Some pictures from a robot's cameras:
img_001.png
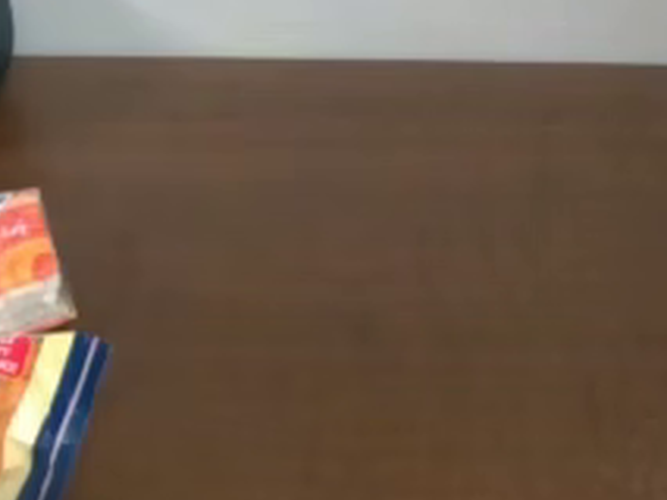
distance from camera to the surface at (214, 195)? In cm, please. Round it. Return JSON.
{"value_cm": 49}
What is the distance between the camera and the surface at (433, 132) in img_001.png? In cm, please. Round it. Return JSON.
{"value_cm": 54}
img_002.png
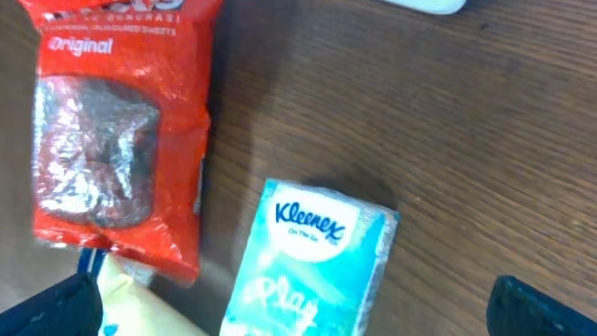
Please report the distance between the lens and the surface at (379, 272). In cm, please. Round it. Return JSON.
{"value_cm": 16}
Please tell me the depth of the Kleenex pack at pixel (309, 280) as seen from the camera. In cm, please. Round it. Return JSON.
{"value_cm": 15}
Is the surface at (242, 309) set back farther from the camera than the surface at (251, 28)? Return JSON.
{"value": false}
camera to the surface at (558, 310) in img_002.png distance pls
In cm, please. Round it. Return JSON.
{"value_cm": 8}
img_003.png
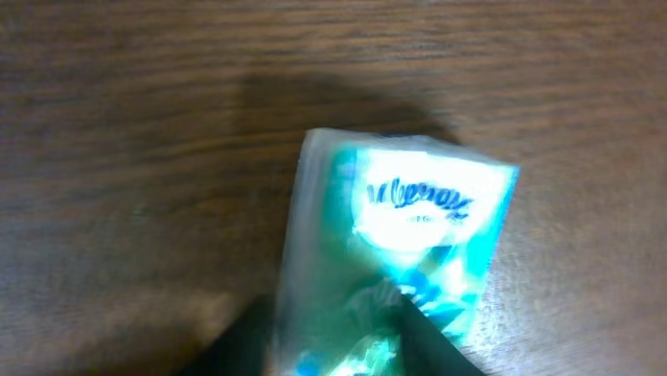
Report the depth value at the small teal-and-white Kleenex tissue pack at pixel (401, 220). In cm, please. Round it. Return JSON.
{"value_cm": 8}
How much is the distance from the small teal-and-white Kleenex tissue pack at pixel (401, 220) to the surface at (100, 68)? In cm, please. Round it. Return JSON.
{"value_cm": 8}
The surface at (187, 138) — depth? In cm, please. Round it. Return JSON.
{"value_cm": 9}
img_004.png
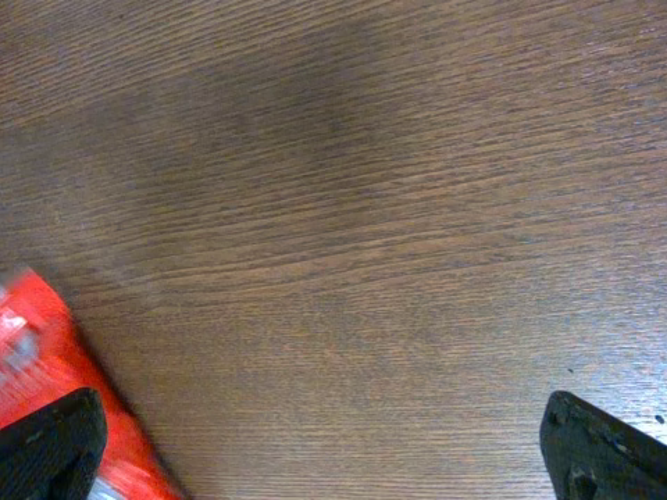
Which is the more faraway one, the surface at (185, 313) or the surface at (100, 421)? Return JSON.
{"value": "surface at (185, 313)"}
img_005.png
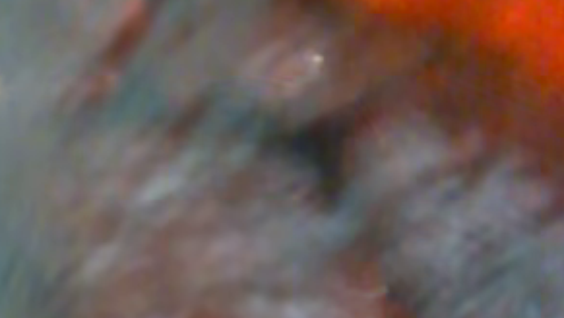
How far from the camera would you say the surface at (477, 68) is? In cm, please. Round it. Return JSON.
{"value_cm": 9}
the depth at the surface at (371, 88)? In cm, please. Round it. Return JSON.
{"value_cm": 9}
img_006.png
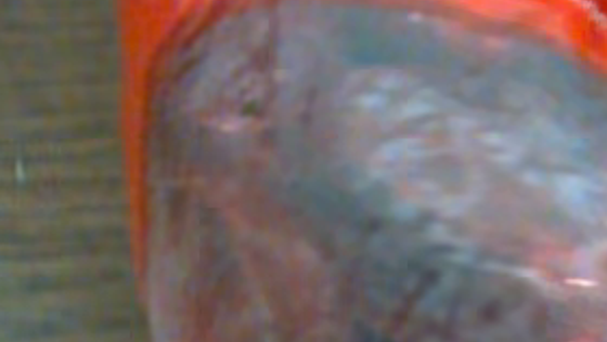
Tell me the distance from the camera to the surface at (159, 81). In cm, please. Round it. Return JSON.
{"value_cm": 10}
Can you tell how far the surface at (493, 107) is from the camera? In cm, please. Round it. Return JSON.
{"value_cm": 10}
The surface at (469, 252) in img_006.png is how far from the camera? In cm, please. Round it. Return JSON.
{"value_cm": 10}
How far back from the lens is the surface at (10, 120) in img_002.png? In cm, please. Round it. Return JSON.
{"value_cm": 29}
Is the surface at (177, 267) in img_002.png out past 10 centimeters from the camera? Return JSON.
{"value": true}
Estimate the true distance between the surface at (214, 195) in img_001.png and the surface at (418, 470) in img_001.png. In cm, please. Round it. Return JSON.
{"value_cm": 20}
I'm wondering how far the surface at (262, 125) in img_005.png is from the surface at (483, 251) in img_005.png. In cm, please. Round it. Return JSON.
{"value_cm": 3}
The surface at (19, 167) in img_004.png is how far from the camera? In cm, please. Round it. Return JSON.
{"value_cm": 23}
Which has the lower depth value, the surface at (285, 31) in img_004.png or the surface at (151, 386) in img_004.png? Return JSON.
{"value": "surface at (285, 31) in img_004.png"}
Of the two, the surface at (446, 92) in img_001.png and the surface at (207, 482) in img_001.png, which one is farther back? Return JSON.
{"value": "surface at (446, 92) in img_001.png"}
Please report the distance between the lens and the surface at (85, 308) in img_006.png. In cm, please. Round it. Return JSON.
{"value_cm": 11}
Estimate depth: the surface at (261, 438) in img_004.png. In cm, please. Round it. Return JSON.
{"value_cm": 21}
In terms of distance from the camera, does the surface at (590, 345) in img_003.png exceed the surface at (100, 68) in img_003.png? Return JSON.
{"value": true}
